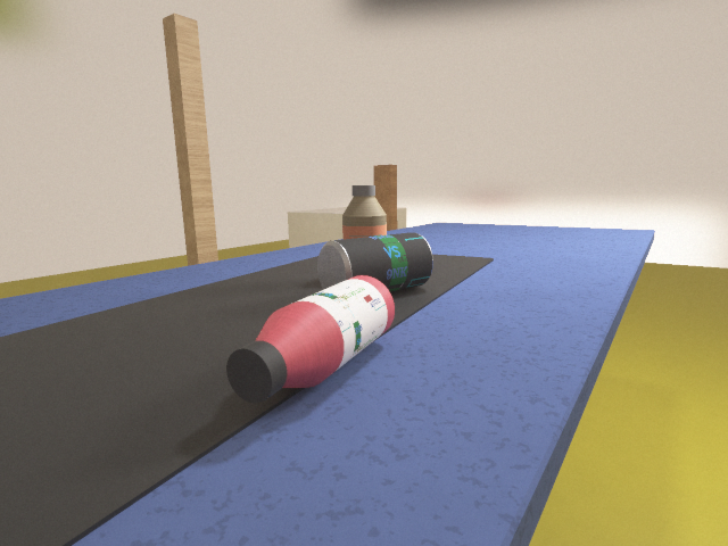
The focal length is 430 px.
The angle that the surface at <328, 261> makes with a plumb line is 0 degrees.
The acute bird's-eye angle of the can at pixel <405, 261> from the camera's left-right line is 36 degrees.
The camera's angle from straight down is 79 degrees.
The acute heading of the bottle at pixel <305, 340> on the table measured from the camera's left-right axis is 64 degrees.
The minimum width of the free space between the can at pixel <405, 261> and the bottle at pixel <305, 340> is 7.5 centimetres.
